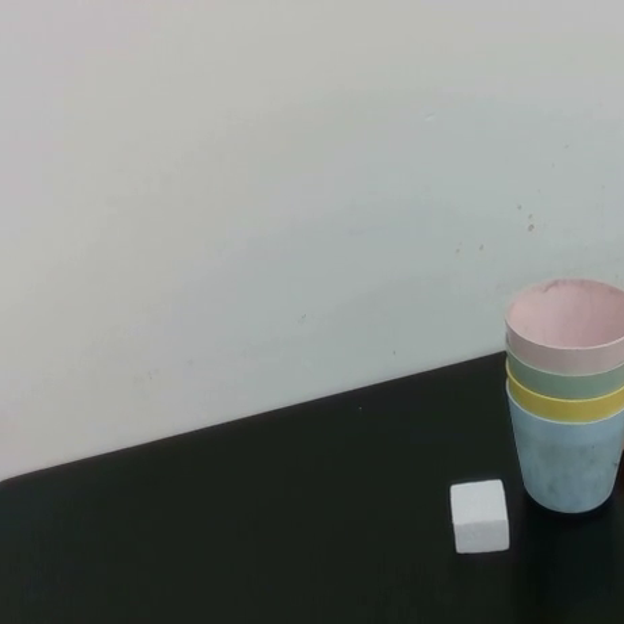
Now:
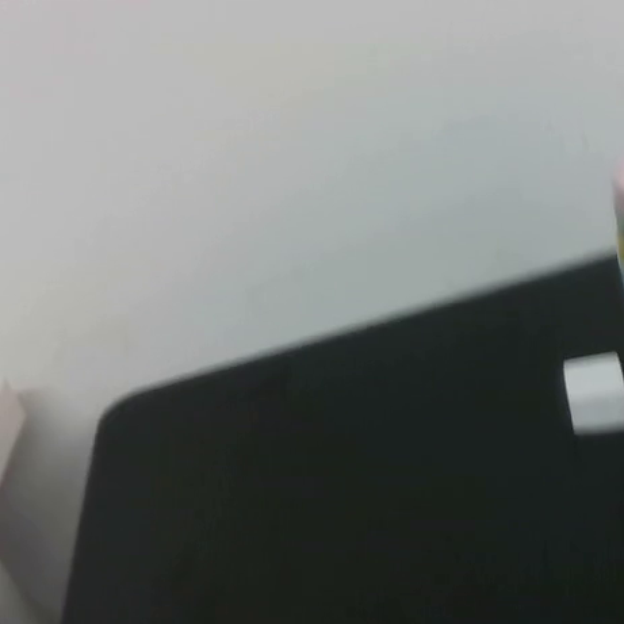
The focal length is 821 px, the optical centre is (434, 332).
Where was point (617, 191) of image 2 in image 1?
[507, 331]
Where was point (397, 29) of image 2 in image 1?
[301, 140]
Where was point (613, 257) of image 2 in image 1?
[501, 361]
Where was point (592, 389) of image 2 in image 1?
[475, 517]
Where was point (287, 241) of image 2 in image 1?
[177, 334]
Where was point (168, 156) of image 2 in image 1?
[54, 249]
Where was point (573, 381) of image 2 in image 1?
[458, 506]
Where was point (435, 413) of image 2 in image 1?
[320, 523]
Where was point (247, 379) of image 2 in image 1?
[125, 472]
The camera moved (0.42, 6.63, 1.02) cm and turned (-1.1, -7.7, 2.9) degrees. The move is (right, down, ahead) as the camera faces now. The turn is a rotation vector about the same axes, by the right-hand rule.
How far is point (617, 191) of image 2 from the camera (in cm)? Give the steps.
Same point in image 1: (507, 331)
Lens distortion: small
Without the rotation = (507, 331) rotated by (1.1, 7.7, -2.9) degrees = (620, 308)
Disparity in y = 308 - 191 = 117 px
Pixels from centre = 308 - 332 = -24 px
Depth = (focal length * move down - pixels from centre * move ahead) / disparity = (821 * 6.63 - (-24) * 1.02) / 117 = (5443.23 - (-24.48)) / 117 = 5467.71 / 117 = 46.7 cm
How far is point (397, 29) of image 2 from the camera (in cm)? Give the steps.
Same point in image 1: (301, 140)
Lens distortion: small
Without the rotation = (301, 140) rotated by (1.1, 7.7, -2.9) degrees = (402, 130)
Disparity in y = 130 - 29 = 101 px
Pixels from centre = 130 - 332 = -202 px
Depth = (focal length * move down - pixels from centre * move ahead) / disparity = (821 * 6.63 - (-202) * 1.02) / 101 = (5443.23 - (-206.04)) / 101 = 5649.27 / 101 = 55.9 cm
